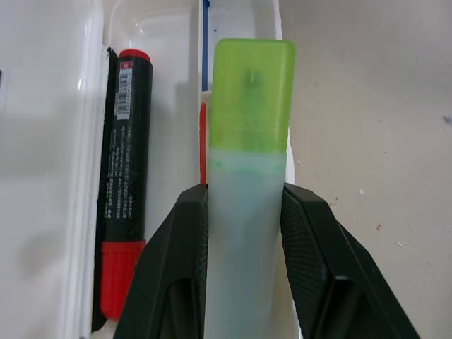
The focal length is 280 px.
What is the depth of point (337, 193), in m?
0.116
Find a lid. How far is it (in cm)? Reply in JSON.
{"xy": [253, 70], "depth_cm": 9.2}
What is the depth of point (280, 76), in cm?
9.3
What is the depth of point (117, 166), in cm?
12.9
